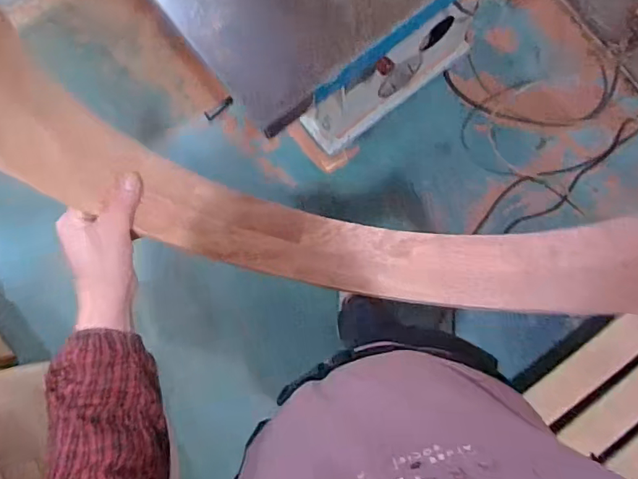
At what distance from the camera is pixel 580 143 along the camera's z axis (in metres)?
1.523

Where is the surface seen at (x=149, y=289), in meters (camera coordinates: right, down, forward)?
(-0.473, 0.134, 1.438)

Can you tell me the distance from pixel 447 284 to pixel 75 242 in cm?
41.3

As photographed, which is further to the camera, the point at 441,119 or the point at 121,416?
the point at 441,119

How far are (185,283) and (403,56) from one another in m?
0.892

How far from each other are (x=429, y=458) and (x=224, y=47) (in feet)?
2.097

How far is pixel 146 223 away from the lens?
537 millimetres

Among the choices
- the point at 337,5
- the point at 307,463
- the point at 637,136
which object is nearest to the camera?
the point at 307,463

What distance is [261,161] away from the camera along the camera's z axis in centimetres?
158.9

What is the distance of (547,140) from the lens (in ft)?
4.960

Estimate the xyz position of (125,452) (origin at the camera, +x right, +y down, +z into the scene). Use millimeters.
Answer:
(-162, 176, 446)

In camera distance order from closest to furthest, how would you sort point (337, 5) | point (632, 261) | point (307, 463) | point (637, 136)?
point (307, 463), point (632, 261), point (337, 5), point (637, 136)

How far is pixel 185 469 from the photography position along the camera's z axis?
1434mm

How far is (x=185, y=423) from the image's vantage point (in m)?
1.441

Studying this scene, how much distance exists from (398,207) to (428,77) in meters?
0.422

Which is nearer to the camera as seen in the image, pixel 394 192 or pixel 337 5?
pixel 337 5

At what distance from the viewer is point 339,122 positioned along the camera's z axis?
1439 millimetres

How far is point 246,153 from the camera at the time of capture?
5.219ft

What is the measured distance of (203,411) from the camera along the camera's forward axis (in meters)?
1.434

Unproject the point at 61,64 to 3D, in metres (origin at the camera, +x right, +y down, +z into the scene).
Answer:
(-0.874, -0.602, 1.685)

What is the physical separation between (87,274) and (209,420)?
3.443 feet

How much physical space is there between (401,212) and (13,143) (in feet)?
4.022

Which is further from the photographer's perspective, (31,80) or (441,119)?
(441,119)
